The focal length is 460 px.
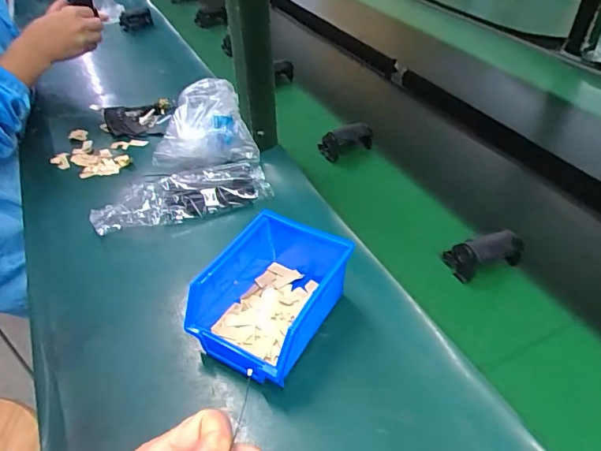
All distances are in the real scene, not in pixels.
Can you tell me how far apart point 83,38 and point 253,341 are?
1.848ft

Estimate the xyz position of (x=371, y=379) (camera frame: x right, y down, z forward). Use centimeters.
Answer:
(6.5, 14.0, 42.1)

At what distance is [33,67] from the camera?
710 millimetres

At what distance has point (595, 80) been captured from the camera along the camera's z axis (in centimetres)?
85.5

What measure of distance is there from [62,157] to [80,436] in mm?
453

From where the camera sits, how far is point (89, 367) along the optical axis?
1.481 ft

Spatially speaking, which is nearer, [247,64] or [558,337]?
[558,337]

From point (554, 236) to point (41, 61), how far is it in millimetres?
785

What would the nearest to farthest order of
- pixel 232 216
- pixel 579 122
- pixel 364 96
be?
pixel 232 216, pixel 579 122, pixel 364 96

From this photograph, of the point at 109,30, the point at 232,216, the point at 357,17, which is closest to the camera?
the point at 232,216

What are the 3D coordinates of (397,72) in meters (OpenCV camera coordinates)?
(0.185, -0.292, 0.890)

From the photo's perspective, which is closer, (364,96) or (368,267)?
(368,267)

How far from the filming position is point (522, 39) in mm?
955

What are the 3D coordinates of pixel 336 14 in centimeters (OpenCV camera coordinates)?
(9.9, -57.9, 127.6)

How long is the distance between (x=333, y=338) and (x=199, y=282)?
0.461 feet

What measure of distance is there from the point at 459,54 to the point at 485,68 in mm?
72

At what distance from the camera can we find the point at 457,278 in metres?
0.508

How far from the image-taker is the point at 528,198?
645mm

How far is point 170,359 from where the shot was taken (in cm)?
44.9

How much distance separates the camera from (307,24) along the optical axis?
3.814 feet

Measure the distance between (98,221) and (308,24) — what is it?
2.653ft

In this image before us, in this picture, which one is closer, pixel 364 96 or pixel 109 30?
pixel 364 96

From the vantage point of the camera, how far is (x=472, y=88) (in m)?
1.030
